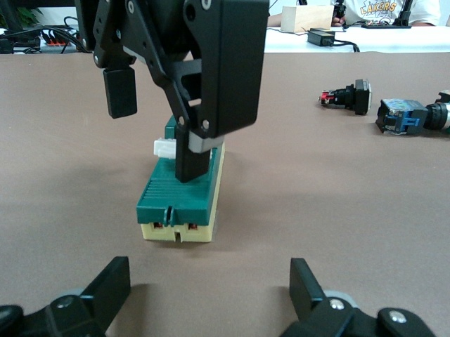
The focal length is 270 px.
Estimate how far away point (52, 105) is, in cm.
38.5
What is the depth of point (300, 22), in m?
1.11
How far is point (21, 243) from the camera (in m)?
0.17
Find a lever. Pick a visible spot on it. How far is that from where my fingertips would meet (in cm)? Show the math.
Where the fingertips would meet: pixel (210, 274), depth ≈ 16.4 cm
Lever: pixel (165, 149), depth ≈ 18.0 cm
Forward = object depth - fingertip depth = 18.0 - 16.4 = 1.6 cm
Right of the fingertips ≈ -3.0 cm
Down from the fingertips ≈ -7.7 cm
Total distance = sqrt(forward^2 + right^2 + down^2) = sqrt(1.6^2 + (-3.0)^2 + (-7.7)^2) = 8.4 cm
